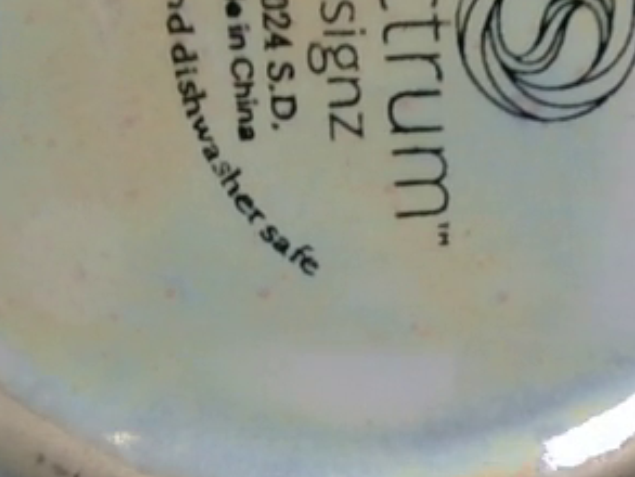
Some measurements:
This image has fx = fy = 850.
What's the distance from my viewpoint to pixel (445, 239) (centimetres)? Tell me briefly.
From where the picture was taken, pixel (445, 239) is about 7.0 centimetres away.
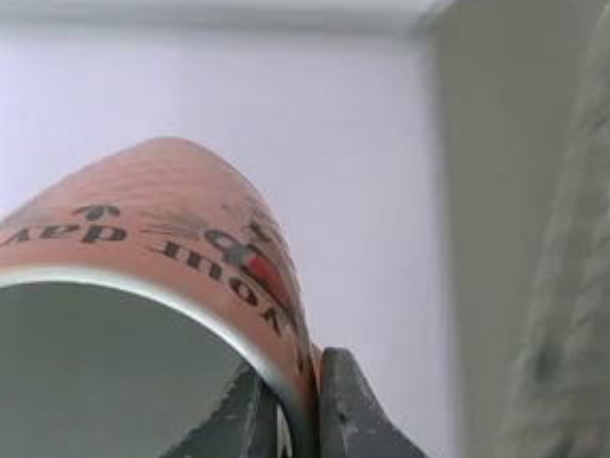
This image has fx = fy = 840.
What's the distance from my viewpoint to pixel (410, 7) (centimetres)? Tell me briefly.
From where the picture was taken, pixel (410, 7) is about 93.7 centimetres away.
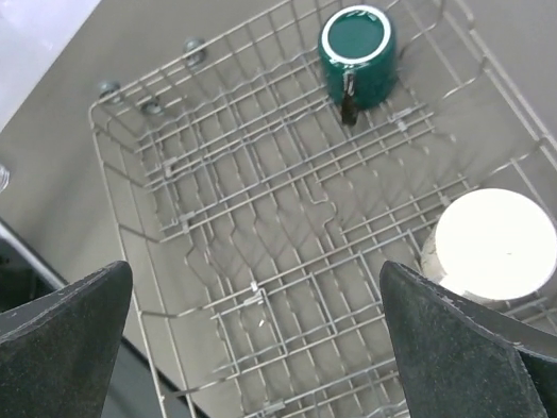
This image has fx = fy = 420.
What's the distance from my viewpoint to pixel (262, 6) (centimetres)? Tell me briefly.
From where the picture was taken, pixel (262, 6) is about 60.5 centimetres away.
